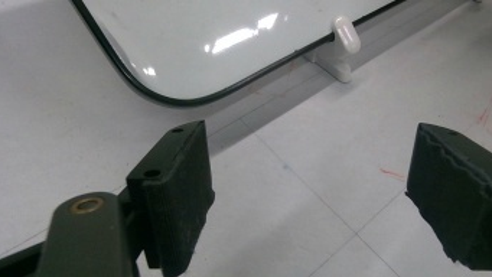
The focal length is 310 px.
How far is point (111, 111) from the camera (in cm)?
18.1
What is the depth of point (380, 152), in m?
0.179
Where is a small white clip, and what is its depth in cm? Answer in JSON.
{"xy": [331, 54], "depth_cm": 19.7}
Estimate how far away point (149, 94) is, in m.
0.138
